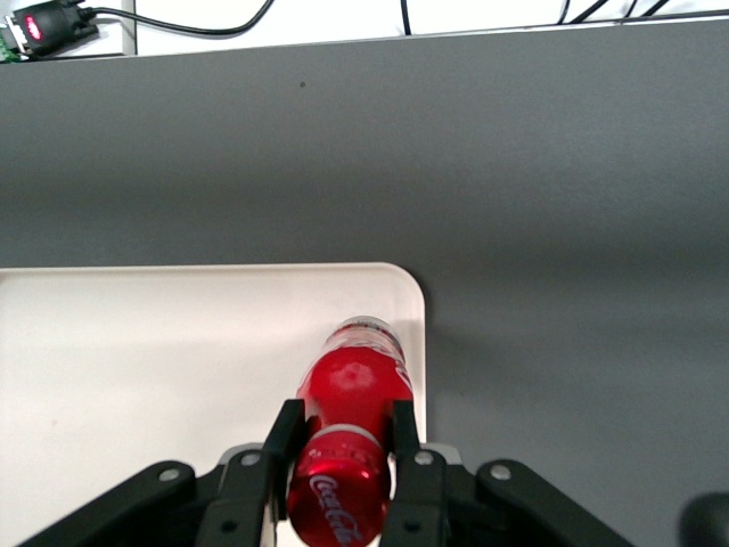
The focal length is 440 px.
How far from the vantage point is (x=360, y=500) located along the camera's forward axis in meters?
0.111

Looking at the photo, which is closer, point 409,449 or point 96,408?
point 409,449

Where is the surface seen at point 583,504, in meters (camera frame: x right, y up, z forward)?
(0.164, -0.176, 0.333)

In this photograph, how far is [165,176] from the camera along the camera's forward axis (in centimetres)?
35.6

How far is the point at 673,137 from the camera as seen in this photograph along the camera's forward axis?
336 mm

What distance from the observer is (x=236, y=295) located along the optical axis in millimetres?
350

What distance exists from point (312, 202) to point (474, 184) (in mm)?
128

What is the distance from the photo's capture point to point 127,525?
0.089m

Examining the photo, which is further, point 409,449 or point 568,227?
point 568,227

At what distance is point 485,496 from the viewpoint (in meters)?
0.099

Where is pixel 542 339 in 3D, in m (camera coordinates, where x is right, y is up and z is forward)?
(0.133, -0.050, 0.337)

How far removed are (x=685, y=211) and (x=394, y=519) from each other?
1.185 feet

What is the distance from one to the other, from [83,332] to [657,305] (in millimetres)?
457

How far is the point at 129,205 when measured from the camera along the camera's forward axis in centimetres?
35.8

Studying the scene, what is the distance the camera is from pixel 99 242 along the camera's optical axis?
14.11 inches

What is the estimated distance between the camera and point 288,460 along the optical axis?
4.79 inches

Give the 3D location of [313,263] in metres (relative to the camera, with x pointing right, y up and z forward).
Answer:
(-0.044, 0.008, 0.347)

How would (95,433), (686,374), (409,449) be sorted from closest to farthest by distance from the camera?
1. (409,449)
2. (686,374)
3. (95,433)

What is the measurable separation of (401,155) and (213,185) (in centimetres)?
15.3

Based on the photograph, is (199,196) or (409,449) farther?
(199,196)

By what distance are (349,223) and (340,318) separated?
2.94 inches

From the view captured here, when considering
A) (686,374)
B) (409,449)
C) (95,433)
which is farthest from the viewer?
(95,433)

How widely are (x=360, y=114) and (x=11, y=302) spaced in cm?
32.9
